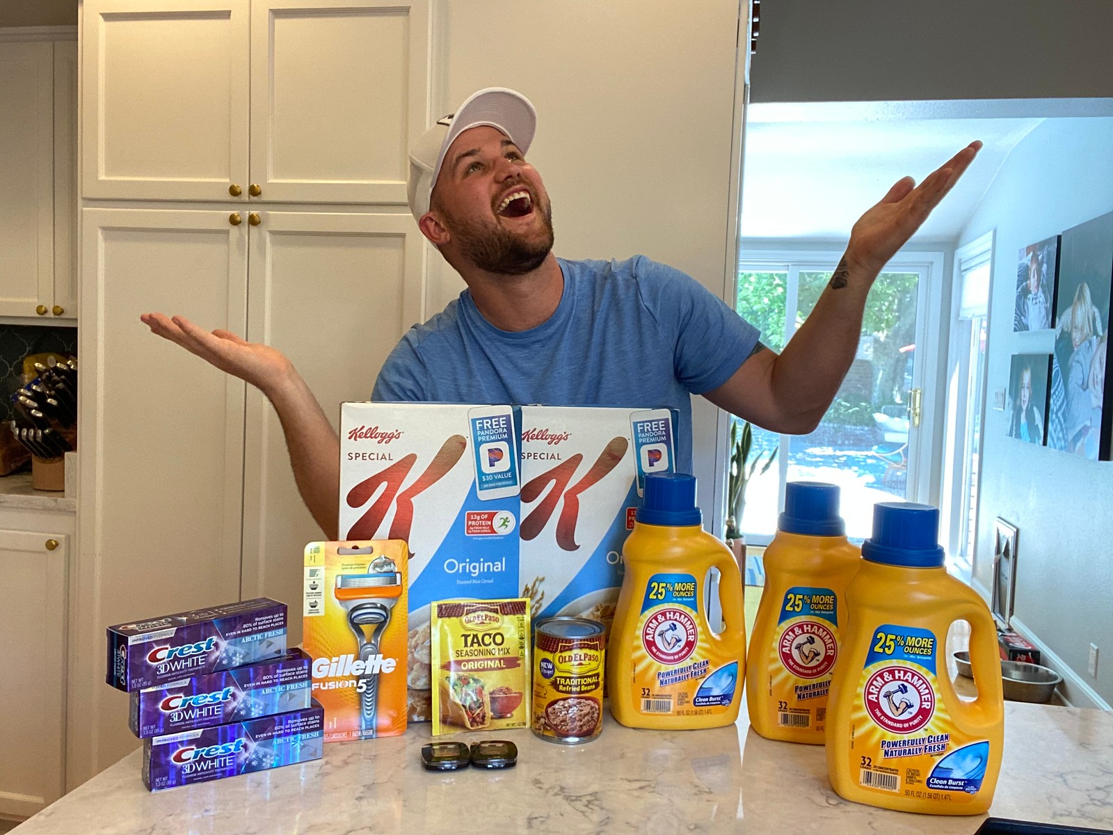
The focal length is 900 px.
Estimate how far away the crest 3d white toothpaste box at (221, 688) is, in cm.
79.2
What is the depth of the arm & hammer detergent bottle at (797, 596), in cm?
88.7
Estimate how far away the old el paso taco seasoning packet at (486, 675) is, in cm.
88.5
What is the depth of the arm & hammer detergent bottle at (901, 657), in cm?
76.4
